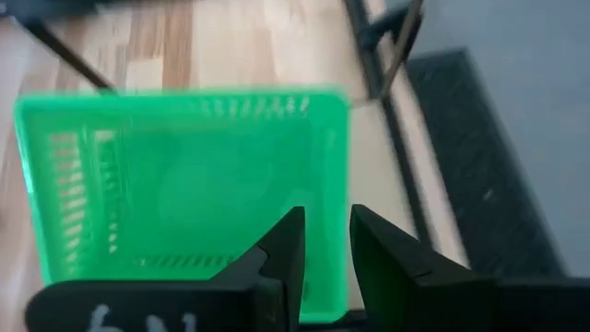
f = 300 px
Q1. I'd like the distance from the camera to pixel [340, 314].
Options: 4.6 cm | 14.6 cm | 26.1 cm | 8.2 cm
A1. 14.6 cm

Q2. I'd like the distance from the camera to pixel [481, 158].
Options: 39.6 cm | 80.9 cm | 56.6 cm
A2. 56.6 cm

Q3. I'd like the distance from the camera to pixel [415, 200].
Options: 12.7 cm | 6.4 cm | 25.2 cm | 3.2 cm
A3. 25.2 cm

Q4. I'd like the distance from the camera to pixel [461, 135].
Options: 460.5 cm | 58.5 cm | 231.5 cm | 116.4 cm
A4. 58.5 cm

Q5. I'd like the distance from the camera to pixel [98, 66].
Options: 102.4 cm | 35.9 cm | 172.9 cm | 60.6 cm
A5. 35.9 cm

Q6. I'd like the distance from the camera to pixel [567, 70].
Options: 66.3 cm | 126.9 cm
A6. 126.9 cm

